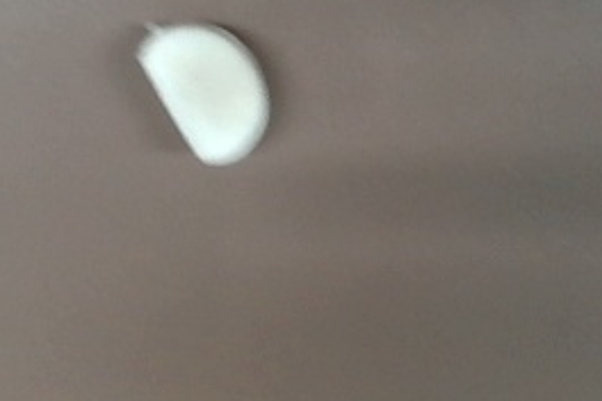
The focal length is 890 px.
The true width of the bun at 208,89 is 4 centimeters.
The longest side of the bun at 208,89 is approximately 6 centimeters.
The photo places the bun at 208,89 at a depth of 38 centimeters.
